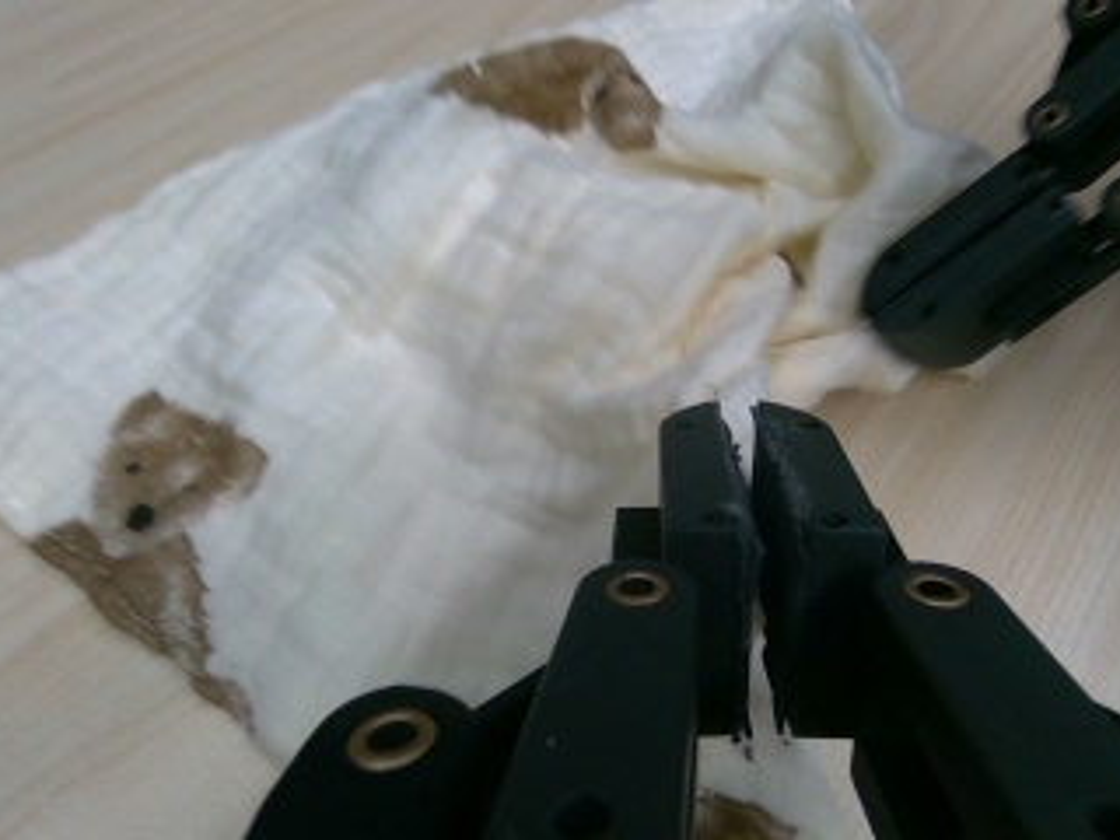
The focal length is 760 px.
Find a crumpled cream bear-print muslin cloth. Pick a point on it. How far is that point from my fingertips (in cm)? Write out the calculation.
Where the fingertips would meet: at (741, 463), depth ≈ 11.2 cm
Crumpled cream bear-print muslin cloth: at (456, 351), depth ≈ 16.5 cm
Forward = object depth - fingertip depth = 16.5 - 11.2 = 5.3 cm
Right of the fingertips ≈ -5.7 cm
Down from the fingertips ≈ -2.1 cm
Straight-line distance = √(forward² + right² + down²) = √(5.3² + (-5.7)² + (-2.1)²) = 8.1 cm
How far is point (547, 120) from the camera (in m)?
0.173
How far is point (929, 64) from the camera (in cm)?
25.4
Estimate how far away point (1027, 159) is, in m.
0.135
